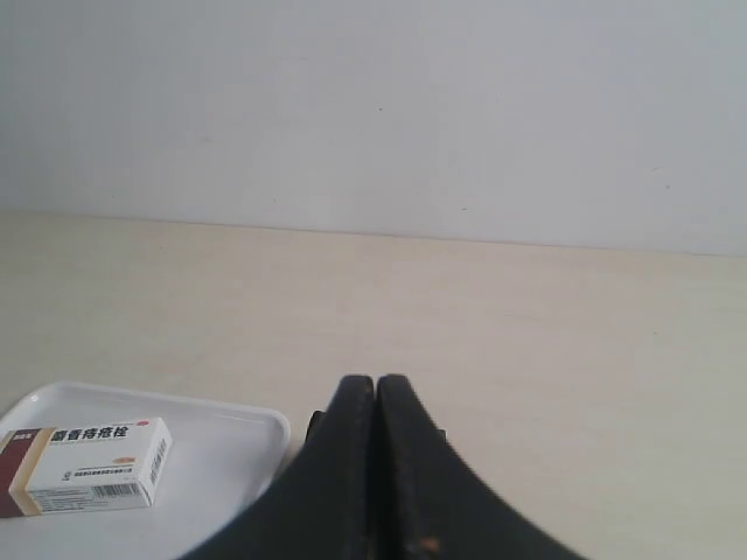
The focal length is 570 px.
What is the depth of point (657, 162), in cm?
58.4
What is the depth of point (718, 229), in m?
0.61
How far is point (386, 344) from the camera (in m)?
0.55
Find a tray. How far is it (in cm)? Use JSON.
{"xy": [228, 448], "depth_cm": 46.5}
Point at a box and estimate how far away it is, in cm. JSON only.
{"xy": [88, 466], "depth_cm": 42.3}
